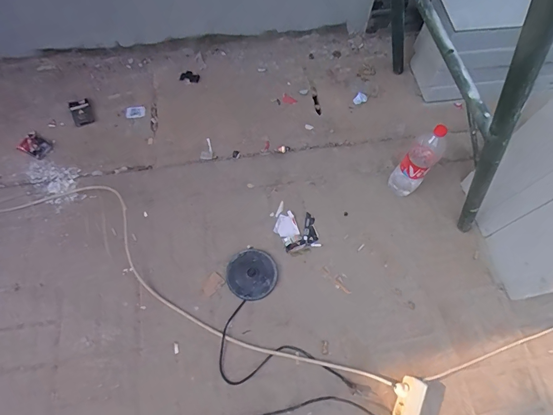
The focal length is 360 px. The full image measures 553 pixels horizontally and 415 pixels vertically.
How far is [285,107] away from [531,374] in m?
1.108

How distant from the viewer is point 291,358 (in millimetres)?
988

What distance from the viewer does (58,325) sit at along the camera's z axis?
98.3 cm

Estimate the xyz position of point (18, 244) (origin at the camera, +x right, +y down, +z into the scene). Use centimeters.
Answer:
(-75.8, 11.0, 105.7)

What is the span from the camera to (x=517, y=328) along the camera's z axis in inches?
40.24

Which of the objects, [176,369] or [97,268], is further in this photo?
[97,268]

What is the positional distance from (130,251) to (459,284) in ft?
3.247

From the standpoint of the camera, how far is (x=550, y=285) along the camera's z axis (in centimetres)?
93.2

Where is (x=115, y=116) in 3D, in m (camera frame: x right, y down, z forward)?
(-0.573, -0.326, 1.282)

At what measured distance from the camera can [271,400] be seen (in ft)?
3.092

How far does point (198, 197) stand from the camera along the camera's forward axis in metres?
1.180

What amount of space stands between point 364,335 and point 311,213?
0.394m

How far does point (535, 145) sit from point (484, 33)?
0.387 m

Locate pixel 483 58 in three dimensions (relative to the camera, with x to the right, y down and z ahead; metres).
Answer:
(0.613, -0.441, 1.064)

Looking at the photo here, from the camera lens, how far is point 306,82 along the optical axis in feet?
4.404

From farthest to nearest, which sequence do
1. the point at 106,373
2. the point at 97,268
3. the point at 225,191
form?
the point at 225,191
the point at 97,268
the point at 106,373

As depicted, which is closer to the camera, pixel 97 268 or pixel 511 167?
pixel 511 167

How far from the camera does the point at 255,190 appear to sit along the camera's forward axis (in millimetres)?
1193

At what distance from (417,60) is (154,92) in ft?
3.178

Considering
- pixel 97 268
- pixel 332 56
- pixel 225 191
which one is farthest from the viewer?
pixel 332 56

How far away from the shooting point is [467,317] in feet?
3.384

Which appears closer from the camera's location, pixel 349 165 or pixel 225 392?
pixel 225 392

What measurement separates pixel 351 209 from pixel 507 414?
689mm
